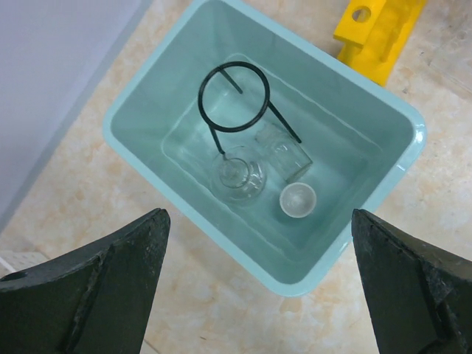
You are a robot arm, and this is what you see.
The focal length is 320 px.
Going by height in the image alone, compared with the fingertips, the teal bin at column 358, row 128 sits higher.
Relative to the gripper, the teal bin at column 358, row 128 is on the right.
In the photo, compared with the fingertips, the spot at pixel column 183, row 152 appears higher.
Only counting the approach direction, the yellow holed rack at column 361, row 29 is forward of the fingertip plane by 11 inches.
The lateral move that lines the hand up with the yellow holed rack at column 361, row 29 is 5 inches to the right.
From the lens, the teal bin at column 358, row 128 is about 15 inches away.
